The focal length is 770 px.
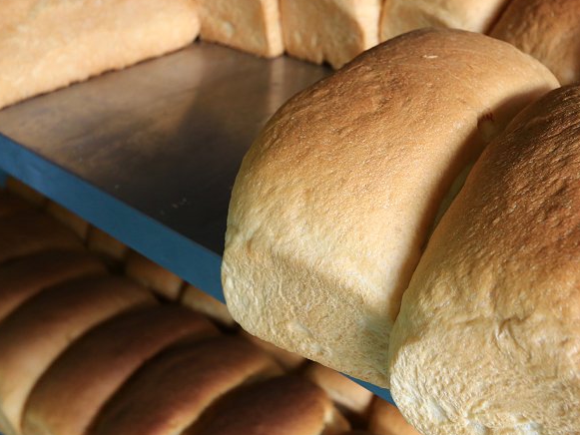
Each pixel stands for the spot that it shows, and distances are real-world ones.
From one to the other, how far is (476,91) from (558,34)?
257 mm

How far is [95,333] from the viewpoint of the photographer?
1.41 metres

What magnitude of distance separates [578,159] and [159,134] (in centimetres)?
65

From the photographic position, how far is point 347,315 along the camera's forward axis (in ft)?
2.24

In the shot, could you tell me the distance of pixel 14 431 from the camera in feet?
4.68

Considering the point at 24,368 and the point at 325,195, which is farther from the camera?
the point at 24,368

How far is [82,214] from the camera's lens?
40.0 inches

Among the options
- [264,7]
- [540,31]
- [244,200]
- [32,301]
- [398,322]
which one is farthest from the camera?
[32,301]

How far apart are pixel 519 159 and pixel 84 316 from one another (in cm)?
104

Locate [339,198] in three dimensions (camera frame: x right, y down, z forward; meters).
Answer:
(0.04, -0.02, 0.66)

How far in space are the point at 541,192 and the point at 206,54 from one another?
2.84 feet

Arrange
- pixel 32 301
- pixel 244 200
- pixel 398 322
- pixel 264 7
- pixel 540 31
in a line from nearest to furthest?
pixel 398 322 < pixel 244 200 < pixel 540 31 < pixel 264 7 < pixel 32 301

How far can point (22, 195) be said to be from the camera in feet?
6.36

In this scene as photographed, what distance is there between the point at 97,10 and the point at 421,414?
0.90m

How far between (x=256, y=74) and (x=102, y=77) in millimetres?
249

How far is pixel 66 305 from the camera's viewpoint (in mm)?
1469

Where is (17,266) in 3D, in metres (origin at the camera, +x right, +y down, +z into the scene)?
(-0.55, 0.10, 1.64)

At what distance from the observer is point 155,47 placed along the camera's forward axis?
1.31 meters

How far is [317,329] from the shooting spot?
718mm

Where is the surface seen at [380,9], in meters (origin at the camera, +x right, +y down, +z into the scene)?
(0.13, -0.31, 1.11)

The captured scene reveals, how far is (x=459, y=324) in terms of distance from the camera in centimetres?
55

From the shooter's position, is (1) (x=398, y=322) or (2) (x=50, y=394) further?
(2) (x=50, y=394)

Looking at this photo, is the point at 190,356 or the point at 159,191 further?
the point at 190,356
